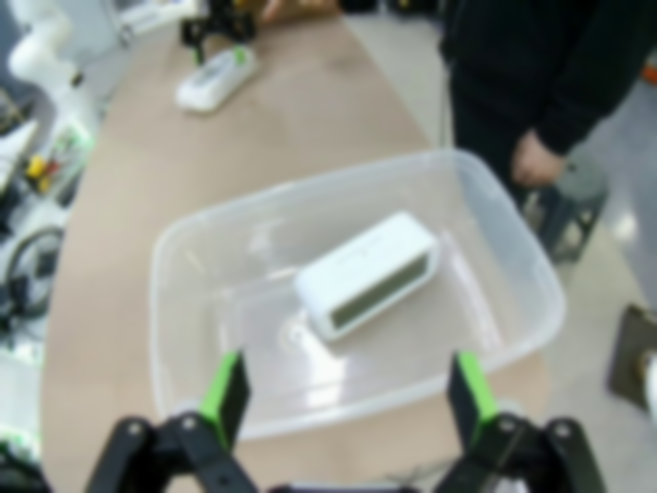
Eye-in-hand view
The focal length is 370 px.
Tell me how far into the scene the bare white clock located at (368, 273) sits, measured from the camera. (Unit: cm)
I'd estimate 31.9 centimetres.

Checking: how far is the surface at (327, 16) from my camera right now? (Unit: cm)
The camera is 80.3 centimetres from the surface at (327, 16).

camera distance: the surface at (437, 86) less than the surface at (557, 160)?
Nope

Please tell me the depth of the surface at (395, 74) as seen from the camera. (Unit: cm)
The depth is 207.9 centimetres.

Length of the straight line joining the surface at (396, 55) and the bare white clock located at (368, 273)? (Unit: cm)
Estimated: 235.7 centimetres.

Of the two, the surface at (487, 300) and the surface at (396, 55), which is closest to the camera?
The surface at (487, 300) is closest.

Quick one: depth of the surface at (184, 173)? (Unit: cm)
That's 53.5 centimetres.

